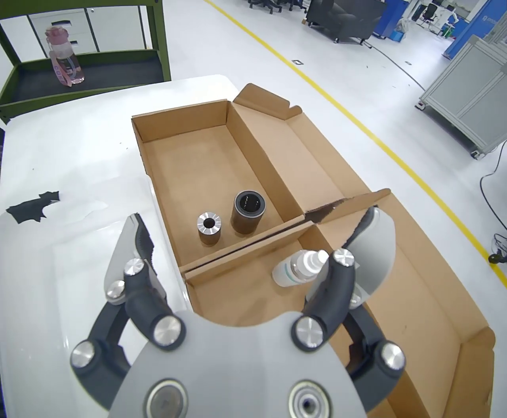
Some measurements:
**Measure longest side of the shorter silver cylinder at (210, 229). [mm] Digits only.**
59

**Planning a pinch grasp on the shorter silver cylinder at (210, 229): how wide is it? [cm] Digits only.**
4

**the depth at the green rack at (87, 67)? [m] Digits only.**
0.84

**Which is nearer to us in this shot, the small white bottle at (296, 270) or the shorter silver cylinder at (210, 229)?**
small white bottle

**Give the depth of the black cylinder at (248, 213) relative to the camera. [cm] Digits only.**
29

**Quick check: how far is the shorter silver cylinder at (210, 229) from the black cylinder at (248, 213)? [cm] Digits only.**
6

